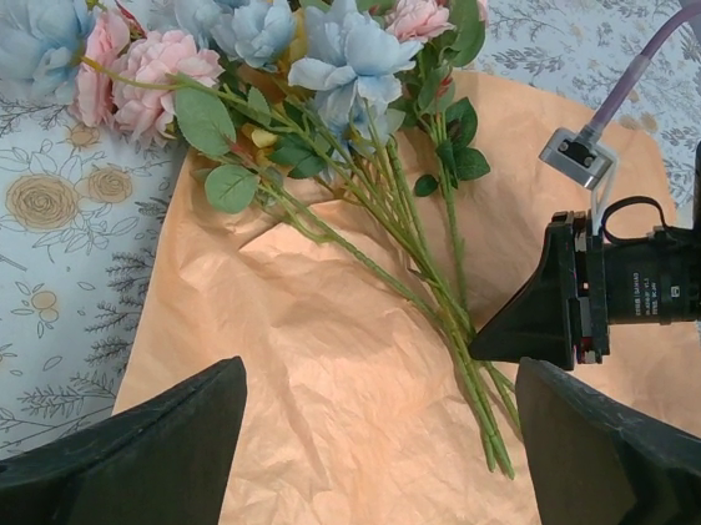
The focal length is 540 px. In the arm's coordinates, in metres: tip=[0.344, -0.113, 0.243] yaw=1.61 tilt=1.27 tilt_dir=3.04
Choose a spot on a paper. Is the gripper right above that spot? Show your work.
Paper: at (369, 514)
Going straight down, the gripper lands at: (234, 448)
Error right in the picture ≈ 0.095 m
Error up in the picture ≈ -0.040 m
Picture right, in the arm's axes = (cos(yaw), sin(yaw)) = (cos(1.61), sin(1.61)) = (-0.039, 0.999)
Picture up, in the arm's axes = (-sin(yaw), cos(yaw)) = (-0.999, -0.039)
Move = error right * picture right + error up * picture up = 0.095 * (-0.039, 0.999) + (-0.040) * (-0.999, -0.039) = (0.036, 0.096) m
Goal = tip + move = (0.344, -0.113) + (0.036, 0.096) = (0.380, -0.017) m
Length of the move = sqrt(0.036^2 + 0.096^2) = 0.103 m
Lined up (within 0.02 m)? 0.103 >= 0.02, so no
